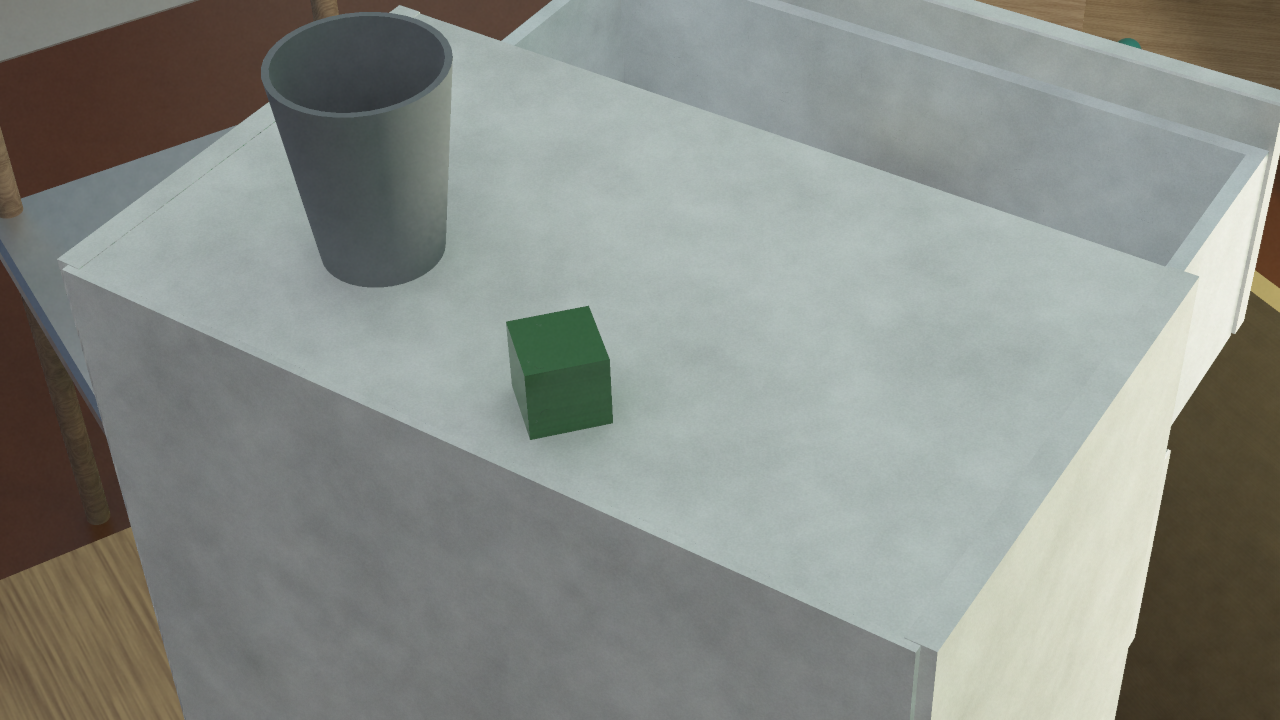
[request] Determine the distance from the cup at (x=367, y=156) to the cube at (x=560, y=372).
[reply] The distance is about 115 millimetres.
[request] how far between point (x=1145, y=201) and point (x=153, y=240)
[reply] ~465 millimetres
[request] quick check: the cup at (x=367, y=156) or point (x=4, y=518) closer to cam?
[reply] The closer one is the cup at (x=367, y=156).
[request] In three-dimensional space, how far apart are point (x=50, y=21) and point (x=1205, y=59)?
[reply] I'd say 1791 millimetres.
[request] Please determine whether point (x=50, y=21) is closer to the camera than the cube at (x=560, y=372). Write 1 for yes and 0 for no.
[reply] 0
